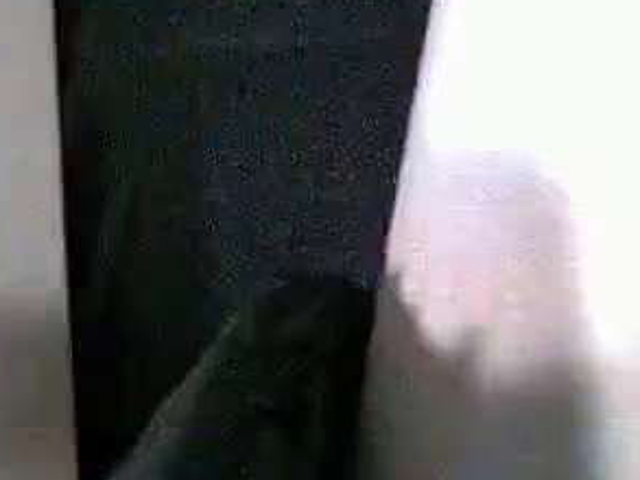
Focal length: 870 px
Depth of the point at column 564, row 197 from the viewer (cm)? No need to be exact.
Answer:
8
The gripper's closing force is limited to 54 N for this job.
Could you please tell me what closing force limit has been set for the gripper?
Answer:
54 N
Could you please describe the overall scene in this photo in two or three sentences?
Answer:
The photo is blurry and grainy, with a tall dark panel or opening between paler areas. A dark, rounded shape rises from the bottom in front of the dark area. The right side is very bright at the top, with a soft greyish shadow lower down.
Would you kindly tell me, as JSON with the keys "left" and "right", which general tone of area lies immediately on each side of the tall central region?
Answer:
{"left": "pale grey area", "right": "bright white and pinkish area"}
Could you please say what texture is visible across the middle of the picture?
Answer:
It has a grainy, speckled look.
